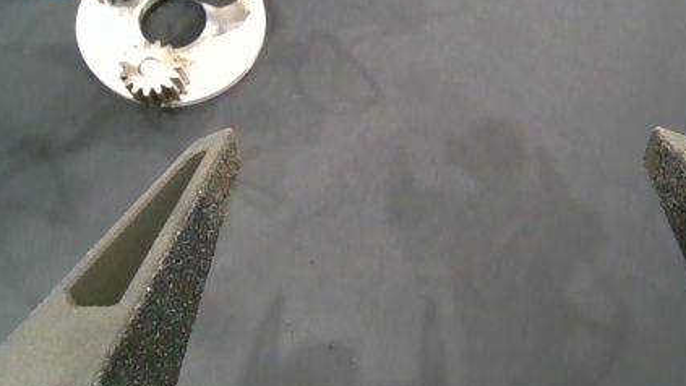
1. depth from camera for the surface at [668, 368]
about 363 mm
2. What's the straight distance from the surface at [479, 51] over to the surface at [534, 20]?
about 59 mm
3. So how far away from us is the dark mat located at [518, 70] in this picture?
about 414 mm
